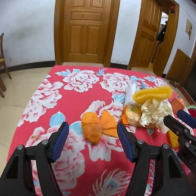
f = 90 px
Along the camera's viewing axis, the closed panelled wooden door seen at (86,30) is 127.7 centimeters out.
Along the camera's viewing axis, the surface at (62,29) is 119.2 centimeters out.
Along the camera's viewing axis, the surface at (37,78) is 119.4 centimeters out.
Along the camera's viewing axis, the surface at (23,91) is 96.2 centimeters out.
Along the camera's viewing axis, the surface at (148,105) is 14.9 centimeters out.
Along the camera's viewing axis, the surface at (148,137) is 15.7 centimeters out.
